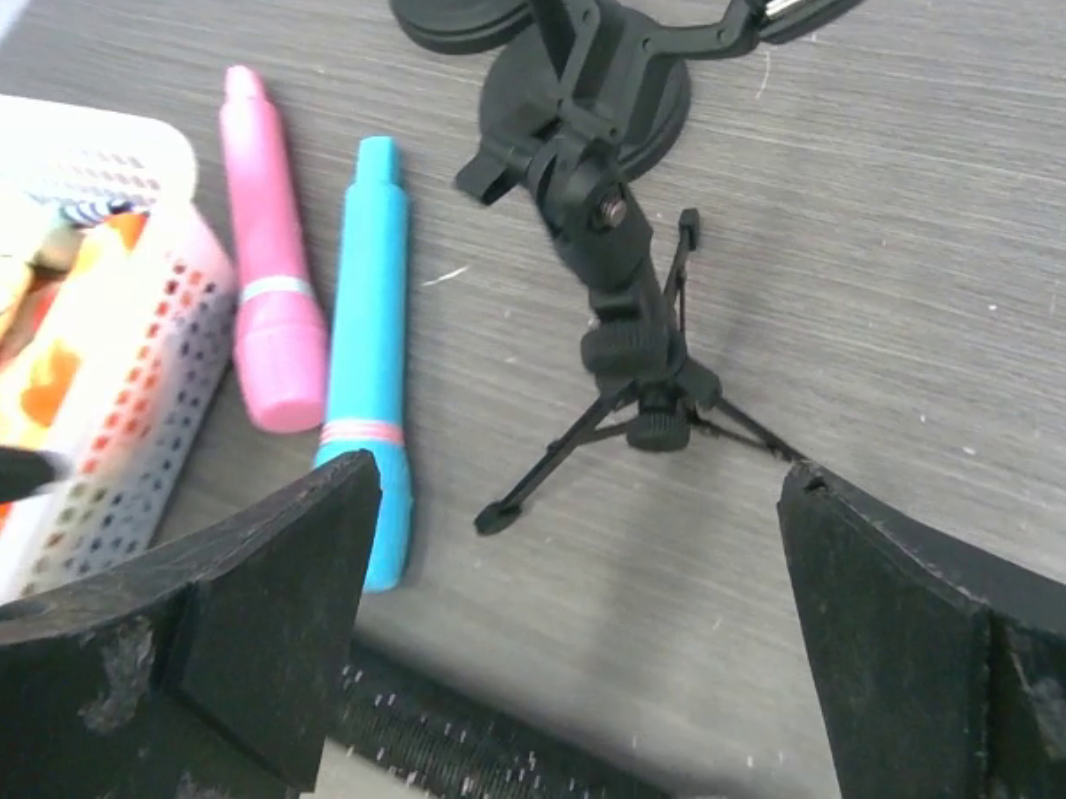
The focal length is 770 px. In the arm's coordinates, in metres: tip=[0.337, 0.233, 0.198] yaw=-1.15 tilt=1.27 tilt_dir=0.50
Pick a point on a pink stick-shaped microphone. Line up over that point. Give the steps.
Pink stick-shaped microphone: pixel (278, 321)
Going straight down, the gripper lands at: (687, 591)
Gap right in the picture ≈ -0.182 m
Gap up in the picture ≈ 0.123 m
Picture right, in the arm's axes = (cos(yaw), sin(yaw)) = (cos(-1.15), sin(-1.15)) = (0.408, -0.913)
Picture up, in the arm's axes = (-sin(yaw), cos(yaw)) = (0.913, 0.408)
Move = gap right * picture right + gap up * picture up = -0.182 * (0.408, -0.913) + 0.123 * (0.913, 0.408) = (0.038, 0.216) m
Goal = tip + move = (0.337, 0.233) + (0.038, 0.216) = (0.375, 0.449) m
Distance to move = sqrt(0.038^2 + 0.216^2) = 0.219 m
Lined up before moving (within 0.02 m)? 0.219 >= 0.02, so no
